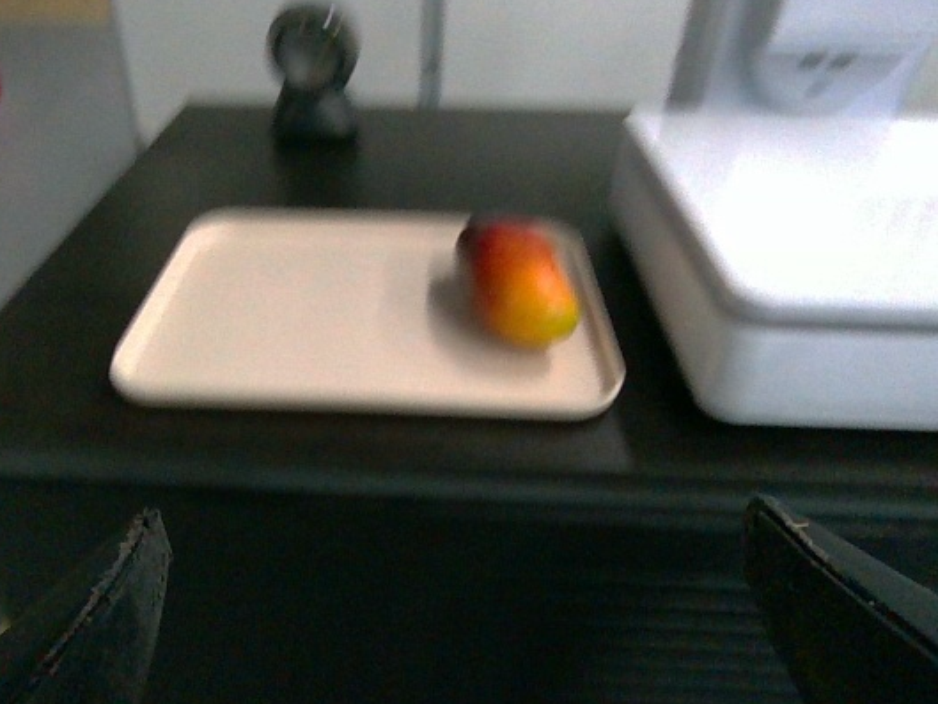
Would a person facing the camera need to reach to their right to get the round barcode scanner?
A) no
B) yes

B)

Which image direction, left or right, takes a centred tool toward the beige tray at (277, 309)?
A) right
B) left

B)

